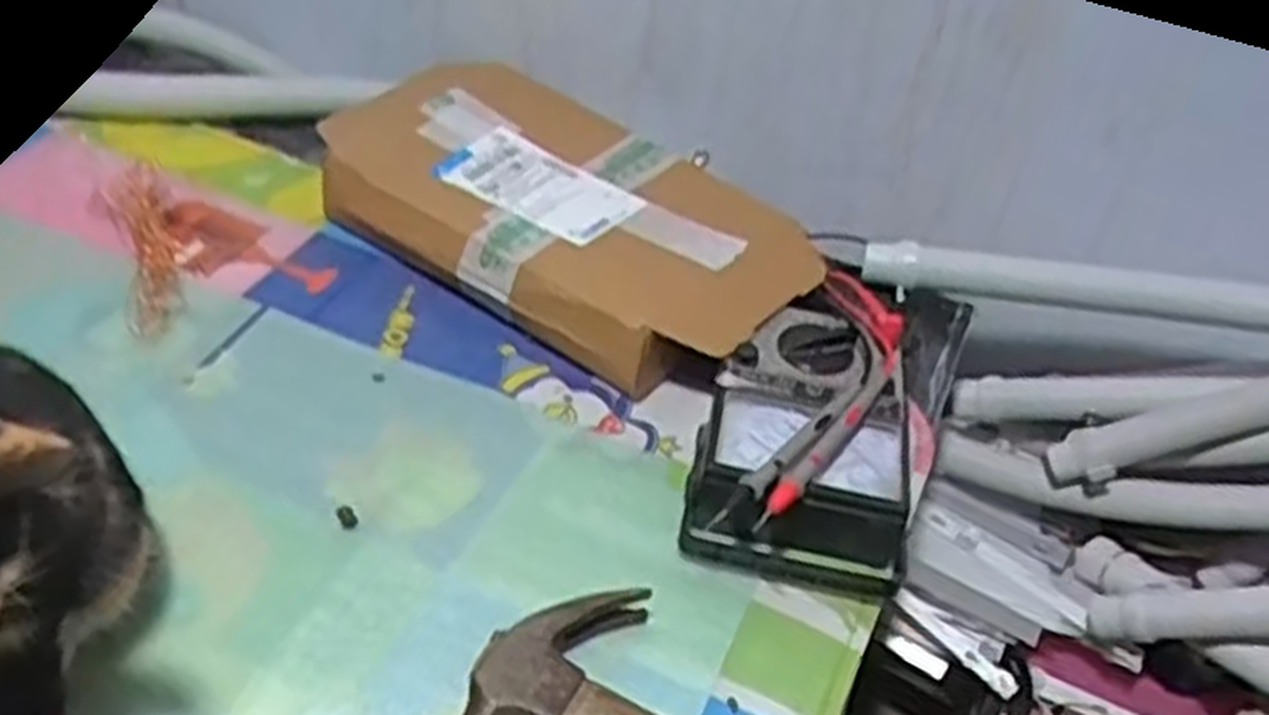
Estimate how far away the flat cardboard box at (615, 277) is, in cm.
78.9
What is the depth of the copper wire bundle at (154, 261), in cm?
74.9
